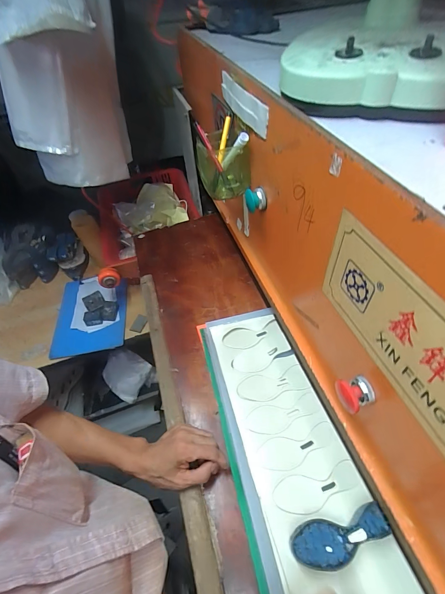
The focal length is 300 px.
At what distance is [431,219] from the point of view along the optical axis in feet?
0.655

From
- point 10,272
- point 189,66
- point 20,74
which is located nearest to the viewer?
point 20,74

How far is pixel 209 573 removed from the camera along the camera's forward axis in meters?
0.395

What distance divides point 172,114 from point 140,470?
1.289m

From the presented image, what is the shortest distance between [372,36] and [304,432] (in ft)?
1.755

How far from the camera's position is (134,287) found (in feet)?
3.499

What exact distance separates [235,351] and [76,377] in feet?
3.430

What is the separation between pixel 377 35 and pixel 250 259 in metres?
0.381

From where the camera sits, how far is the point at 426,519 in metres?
0.386

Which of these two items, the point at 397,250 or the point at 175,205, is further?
the point at 175,205

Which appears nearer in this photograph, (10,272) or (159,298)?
(159,298)

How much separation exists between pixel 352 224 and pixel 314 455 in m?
0.358

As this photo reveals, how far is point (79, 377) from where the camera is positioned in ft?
4.385

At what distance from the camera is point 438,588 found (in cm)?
29.9

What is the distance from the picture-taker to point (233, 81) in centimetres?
46.5

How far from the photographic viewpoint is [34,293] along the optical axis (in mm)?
1073

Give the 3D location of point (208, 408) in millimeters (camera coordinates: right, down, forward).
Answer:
(-27, 210, 559)

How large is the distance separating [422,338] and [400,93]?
0.785ft

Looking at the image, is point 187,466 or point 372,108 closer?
point 372,108

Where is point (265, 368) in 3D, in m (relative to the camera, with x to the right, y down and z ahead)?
(0.081, 0.134, 0.554)

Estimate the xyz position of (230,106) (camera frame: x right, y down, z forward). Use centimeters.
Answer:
(1.4, -32.1, 49.9)

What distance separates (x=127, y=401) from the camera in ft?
4.220

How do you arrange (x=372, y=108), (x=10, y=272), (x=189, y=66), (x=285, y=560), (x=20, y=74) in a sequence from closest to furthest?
(x=372, y=108), (x=285, y=560), (x=20, y=74), (x=189, y=66), (x=10, y=272)
